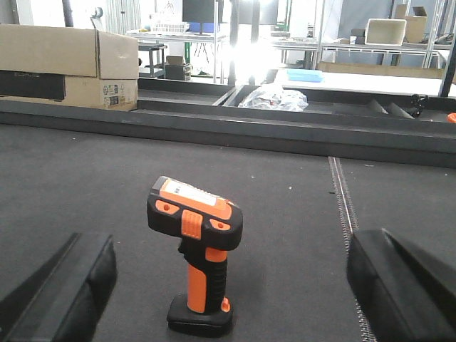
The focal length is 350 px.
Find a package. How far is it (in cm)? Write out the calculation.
Position in the image: (269, 96)
Endpoints: (249, 95), (306, 99)
Span in the image = √((306 − 249)² + (99 − 95)²) = 57 px
Actual span ≈ 28.8 cm
Depth = focal length × actual span ÷ span in the image = 350 × 28.8 ÷ 57 = 176.8 cm
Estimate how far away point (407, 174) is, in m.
0.86
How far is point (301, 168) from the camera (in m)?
0.88
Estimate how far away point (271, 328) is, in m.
0.44
